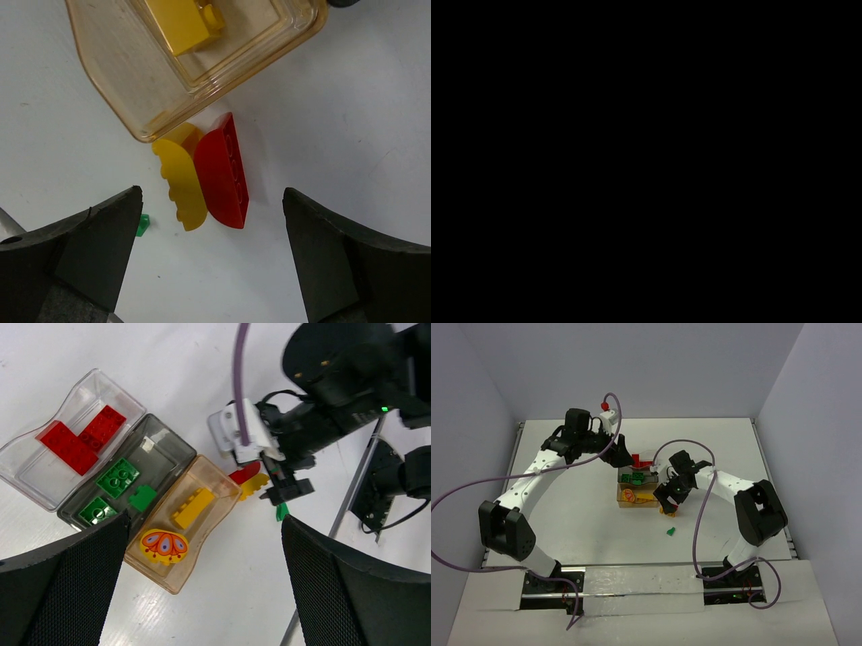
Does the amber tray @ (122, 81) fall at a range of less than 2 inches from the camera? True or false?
false
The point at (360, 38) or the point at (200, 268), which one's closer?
the point at (360, 38)
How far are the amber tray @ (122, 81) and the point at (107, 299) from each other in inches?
3.6 inches
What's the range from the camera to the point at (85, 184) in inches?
8.2 inches
